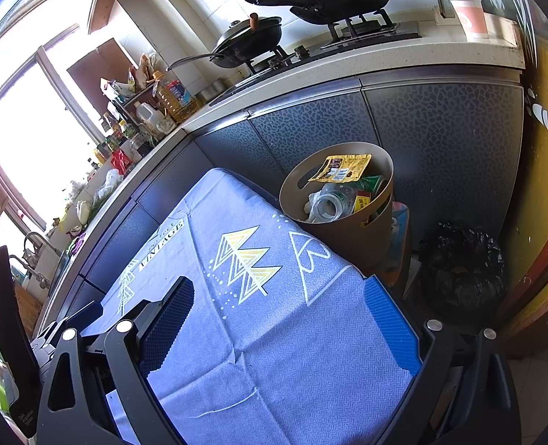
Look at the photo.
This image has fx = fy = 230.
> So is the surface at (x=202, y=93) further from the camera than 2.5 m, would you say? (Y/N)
N
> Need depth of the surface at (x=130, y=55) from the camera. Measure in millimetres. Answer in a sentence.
The camera sees the surface at (x=130, y=55) at a depth of 971 mm.
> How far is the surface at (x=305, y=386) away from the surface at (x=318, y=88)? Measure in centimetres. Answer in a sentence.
The vector from the surface at (x=305, y=386) to the surface at (x=318, y=88) has a length of 54.9 cm.
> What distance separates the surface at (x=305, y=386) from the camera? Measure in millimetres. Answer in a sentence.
The range from the camera to the surface at (x=305, y=386) is 170 mm.
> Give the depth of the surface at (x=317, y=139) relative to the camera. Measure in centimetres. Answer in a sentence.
The estimated depth of the surface at (x=317, y=139) from the camera is 58.4 cm.
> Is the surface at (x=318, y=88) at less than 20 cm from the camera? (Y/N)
N
